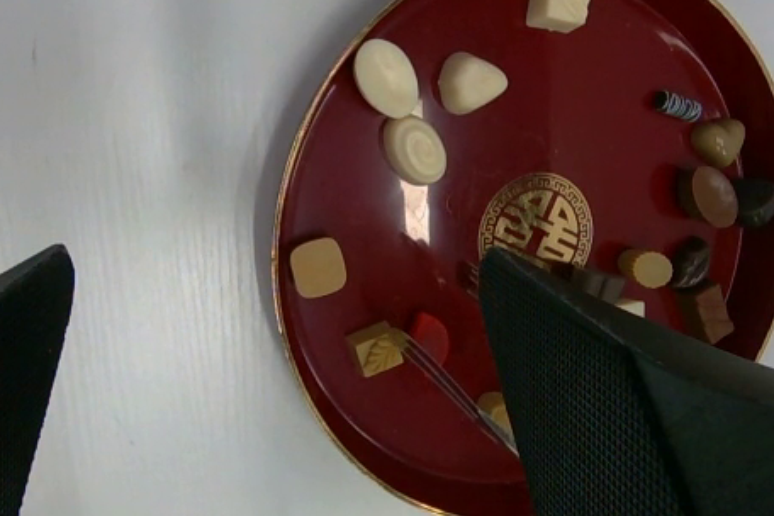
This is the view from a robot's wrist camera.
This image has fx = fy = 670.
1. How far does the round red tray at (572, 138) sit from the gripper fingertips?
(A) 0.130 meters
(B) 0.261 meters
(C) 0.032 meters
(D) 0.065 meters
B
